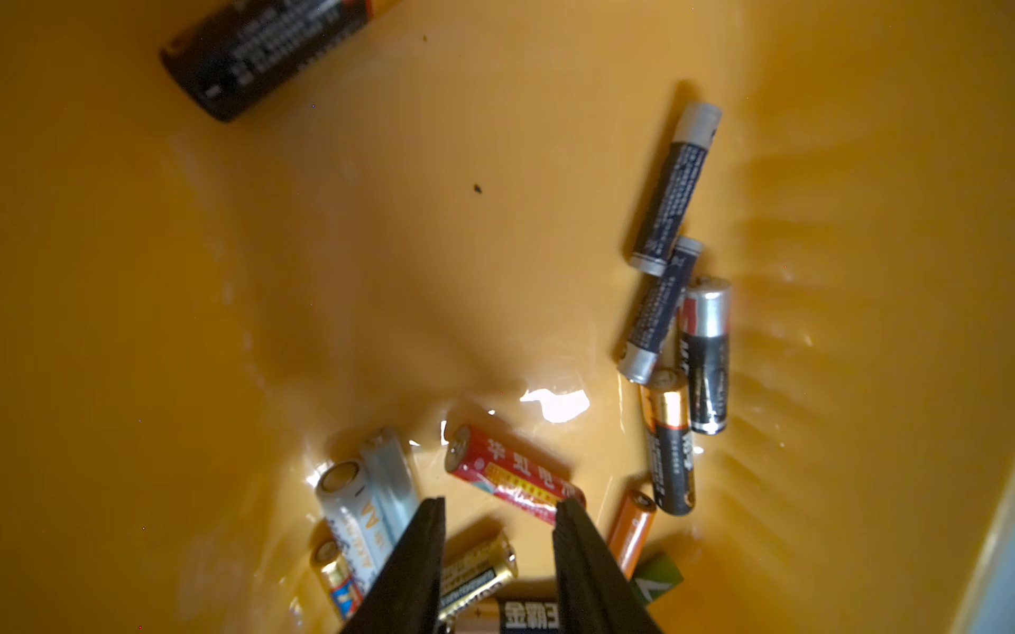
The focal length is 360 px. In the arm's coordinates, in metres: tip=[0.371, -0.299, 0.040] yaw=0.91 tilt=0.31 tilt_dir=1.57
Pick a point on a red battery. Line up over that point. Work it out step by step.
Red battery: at (511, 476)
Where the gripper would land: (496, 488)
Gap right in the picture: about 0.005 m
Gap up in the picture: about 0.002 m
Picture right, in the arm's axes = (cos(yaw), sin(yaw)) = (cos(0.91), sin(0.91)) = (0.614, 0.790)
Picture up, in the arm's axes = (-sin(yaw), cos(yaw)) = (-0.790, 0.614)
Move = gap right * picture right + gap up * picture up = 0.005 * (0.614, 0.790) + 0.002 * (-0.790, 0.614) = (0.001, 0.005) m
Goal = tip + move = (0.371, -0.299) + (0.001, 0.005) = (0.372, -0.294) m
Distance to move = sqrt(0.001^2 + 0.005^2) = 0.005 m
Lined up to begin with (within 0.02 m)? 0.005 < 0.02, so yes
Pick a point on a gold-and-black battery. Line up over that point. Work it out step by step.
Gold-and-black battery: at (481, 561)
Where the gripper would land: (496, 488)
Gap right in the picture: about -0.005 m
Gap up in the picture: about -0.028 m
Picture right, in the arm's axes = (cos(yaw), sin(yaw)) = (cos(0.91), sin(0.91)) = (0.614, 0.790)
Picture up, in the arm's axes = (-sin(yaw), cos(yaw)) = (-0.790, 0.614)
Move = gap right * picture right + gap up * picture up = -0.005 * (0.614, 0.790) + (-0.028) * (-0.790, 0.614) = (0.019, -0.021) m
Goal = tip + move = (0.371, -0.299) + (0.019, -0.021) = (0.390, -0.320) m
Distance to move = sqrt(0.019^2 + (-0.021)^2) = 0.028 m
Lined up to begin with (within 0.02 m)? 0.028 >= 0.02, so no
